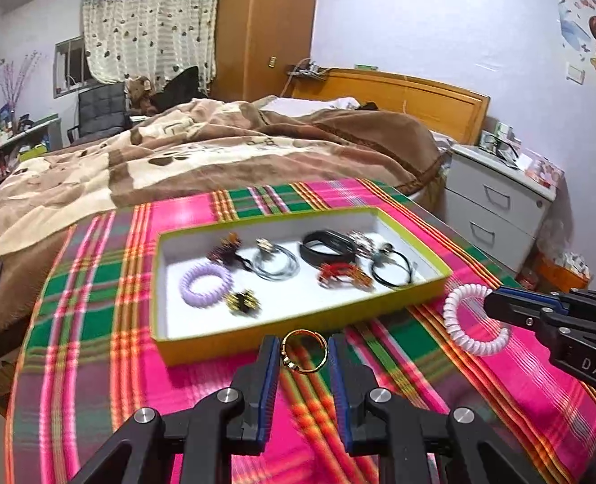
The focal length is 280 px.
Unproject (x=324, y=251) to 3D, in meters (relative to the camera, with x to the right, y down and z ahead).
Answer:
(0.030, 0.011, 0.319)

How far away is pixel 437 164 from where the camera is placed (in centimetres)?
85.5

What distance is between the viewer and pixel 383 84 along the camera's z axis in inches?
54.13

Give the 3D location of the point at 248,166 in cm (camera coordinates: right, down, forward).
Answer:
(-13.7, -20.8, 73.4)

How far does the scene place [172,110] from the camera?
125.3cm

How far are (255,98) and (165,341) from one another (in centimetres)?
206.4

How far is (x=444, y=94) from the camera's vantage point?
43.06 inches

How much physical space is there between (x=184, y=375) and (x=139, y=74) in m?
2.67

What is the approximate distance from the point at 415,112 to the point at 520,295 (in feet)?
4.63

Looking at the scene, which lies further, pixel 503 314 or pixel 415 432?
pixel 503 314

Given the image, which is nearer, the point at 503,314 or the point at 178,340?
the point at 503,314

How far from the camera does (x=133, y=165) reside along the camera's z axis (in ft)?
2.32

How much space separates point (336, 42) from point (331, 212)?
1933 mm

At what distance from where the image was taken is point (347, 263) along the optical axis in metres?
0.29

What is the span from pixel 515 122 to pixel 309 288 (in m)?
1.33

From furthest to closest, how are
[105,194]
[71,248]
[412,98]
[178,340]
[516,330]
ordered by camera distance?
[412,98] > [105,194] > [71,248] > [516,330] > [178,340]

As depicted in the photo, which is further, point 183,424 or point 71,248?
point 71,248

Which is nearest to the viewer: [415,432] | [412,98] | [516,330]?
[415,432]

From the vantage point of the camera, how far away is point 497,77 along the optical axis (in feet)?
2.90

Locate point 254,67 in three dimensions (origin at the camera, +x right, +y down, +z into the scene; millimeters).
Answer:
(-321, -1298, 1732)

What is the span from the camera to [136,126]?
3.691 feet

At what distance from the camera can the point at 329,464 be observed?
0.419ft

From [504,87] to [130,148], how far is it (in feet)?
5.33
